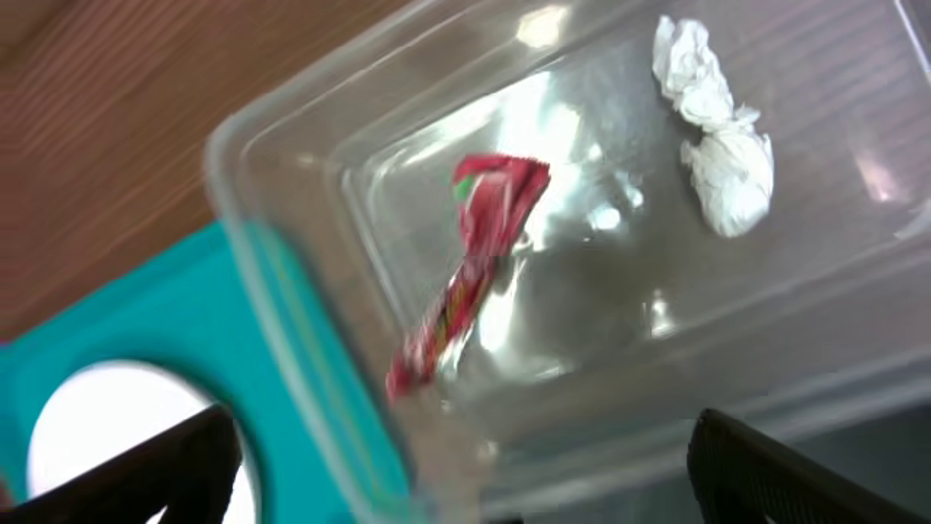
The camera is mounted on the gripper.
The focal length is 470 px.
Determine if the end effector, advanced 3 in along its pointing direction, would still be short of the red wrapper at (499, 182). yes
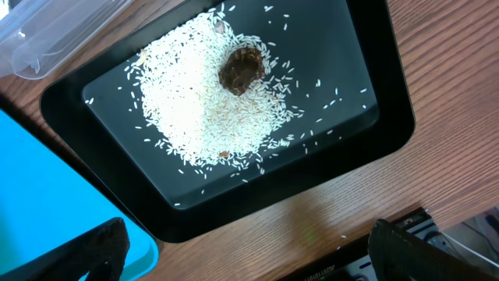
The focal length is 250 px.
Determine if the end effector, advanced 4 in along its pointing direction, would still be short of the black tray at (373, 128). yes
